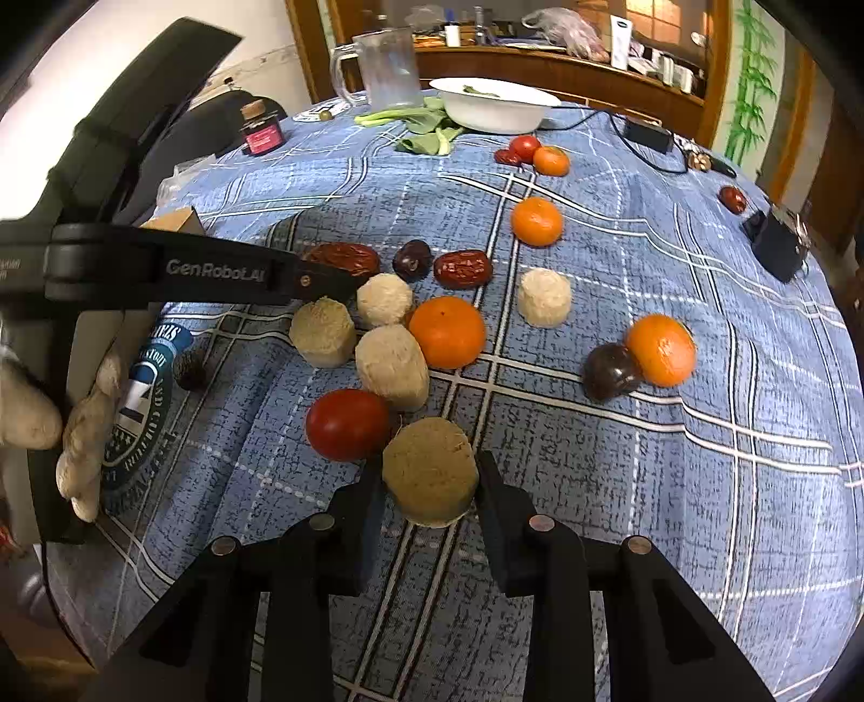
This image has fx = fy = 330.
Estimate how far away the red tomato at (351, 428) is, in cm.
12.0
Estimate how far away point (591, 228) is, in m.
0.19
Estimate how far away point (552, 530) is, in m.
0.07
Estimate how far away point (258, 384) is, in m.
0.16
